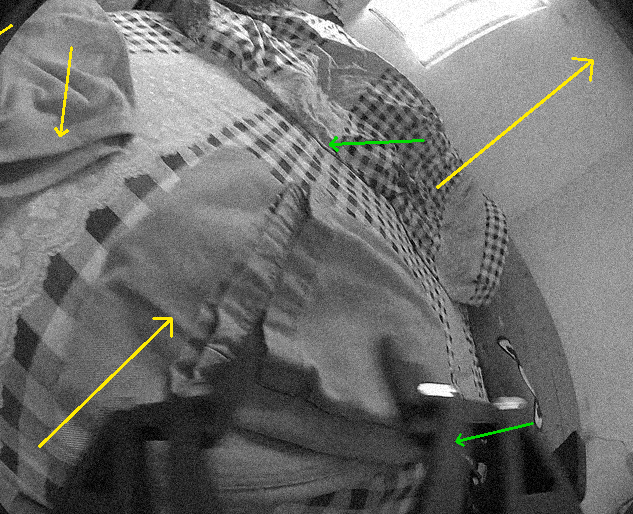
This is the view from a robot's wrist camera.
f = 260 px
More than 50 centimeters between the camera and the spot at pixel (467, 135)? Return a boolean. True
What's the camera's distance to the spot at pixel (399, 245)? Around 60.5 centimeters.
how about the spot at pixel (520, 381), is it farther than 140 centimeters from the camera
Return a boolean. False
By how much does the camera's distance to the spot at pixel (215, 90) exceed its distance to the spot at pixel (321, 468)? Around 23.4 centimeters.
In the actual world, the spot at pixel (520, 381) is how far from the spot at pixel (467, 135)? Around 122.6 centimeters.
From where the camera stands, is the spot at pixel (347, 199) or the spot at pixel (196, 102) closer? The spot at pixel (196, 102).
